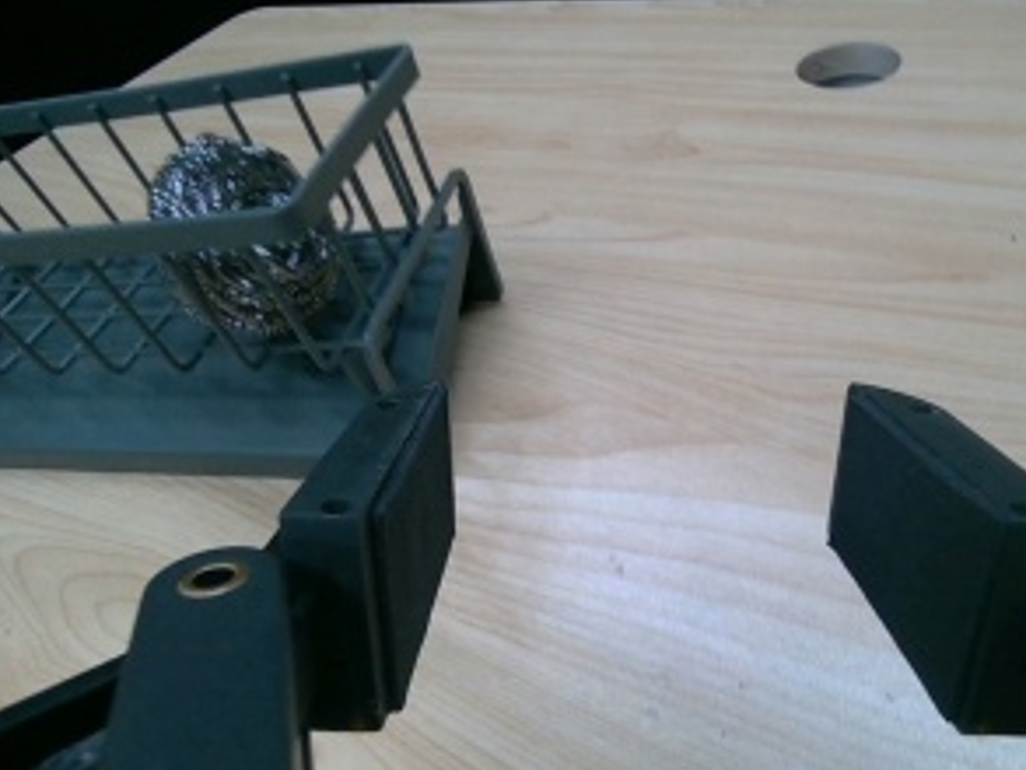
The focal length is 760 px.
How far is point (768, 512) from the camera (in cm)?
21.6
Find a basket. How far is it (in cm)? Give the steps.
Pixel: (40, 358)
Endpoints: (134, 89), (191, 469)
Apparent size = √((191 - 134)² + (469 - 89)²) = 384 px
True size ≈ 13.4 cm
Depth = focal length · true size / apparent size = 760 · 13.4 / 384 = 26.5 cm
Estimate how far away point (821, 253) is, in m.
0.28
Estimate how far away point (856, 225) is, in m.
0.29
